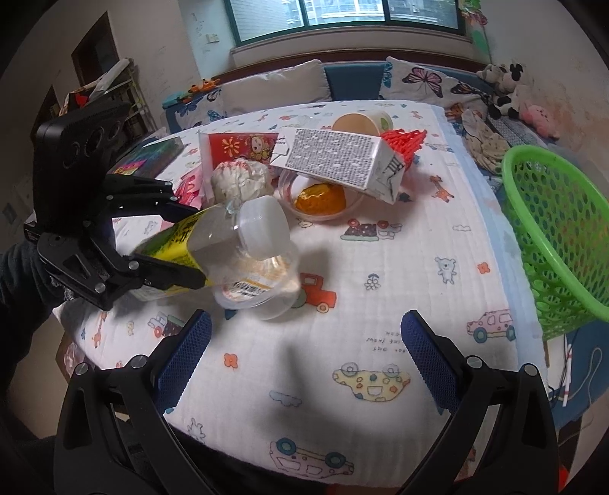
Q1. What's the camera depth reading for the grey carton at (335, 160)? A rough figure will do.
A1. Approx. 17cm

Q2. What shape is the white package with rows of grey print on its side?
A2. It is a rectangular box.

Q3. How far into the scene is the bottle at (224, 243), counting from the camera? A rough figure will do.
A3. Approx. 14cm

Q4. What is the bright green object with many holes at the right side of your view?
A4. A plastic basket

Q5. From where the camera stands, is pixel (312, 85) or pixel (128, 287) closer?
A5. Pixel (128, 287)

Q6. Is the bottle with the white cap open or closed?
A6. Closed

